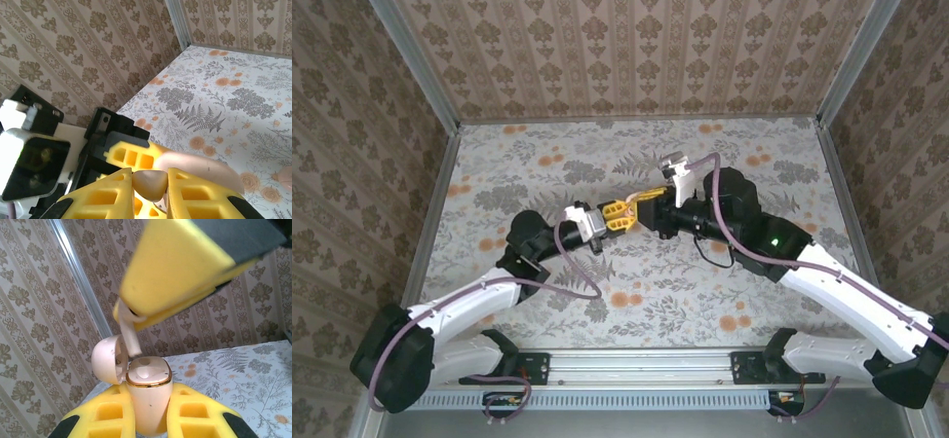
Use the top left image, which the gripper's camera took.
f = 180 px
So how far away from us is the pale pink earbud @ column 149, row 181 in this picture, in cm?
8.2
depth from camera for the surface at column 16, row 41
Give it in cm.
52.1
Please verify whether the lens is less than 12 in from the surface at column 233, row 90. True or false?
false
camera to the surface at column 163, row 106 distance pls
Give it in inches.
24.9
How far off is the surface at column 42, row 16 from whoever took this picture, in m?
0.534
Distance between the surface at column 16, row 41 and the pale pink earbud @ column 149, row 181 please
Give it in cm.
63.1
